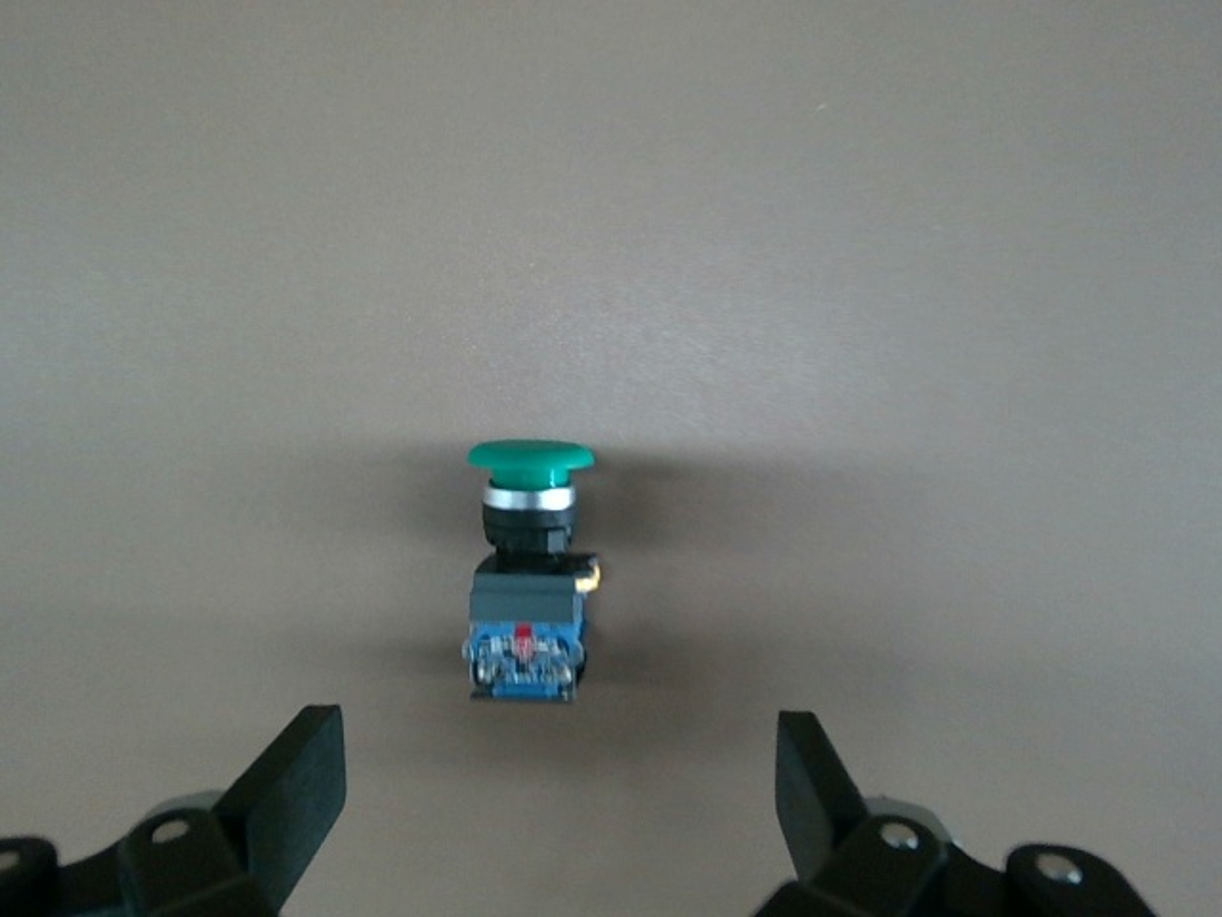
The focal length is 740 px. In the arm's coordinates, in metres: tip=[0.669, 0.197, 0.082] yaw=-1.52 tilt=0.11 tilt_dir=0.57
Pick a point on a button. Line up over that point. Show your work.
Button: pixel (529, 575)
Going straight down, the gripper lands at: (590, 649)
Error right in the picture ~ -0.017 m
Error up in the picture ~ 0.025 m
Picture right, in the arm's axes = (cos(yaw), sin(yaw)) = (cos(-1.52), sin(-1.52)) = (0.051, -0.999)
Picture up, in the arm's axes = (-sin(yaw), cos(yaw)) = (0.999, 0.051)
Move = error right * picture right + error up * picture up = -0.017 * (0.051, -0.999) + 0.025 * (0.999, 0.051) = (0.024, 0.018) m
New position = tip + move = (0.669, 0.197) + (0.024, 0.018) = (0.693, 0.215) m
Length of the move = sqrt(0.024**2 + 0.018**2) = 0.030 m
Lined up before the move (within 0.02 m)? 0.030 >= 0.02, so no
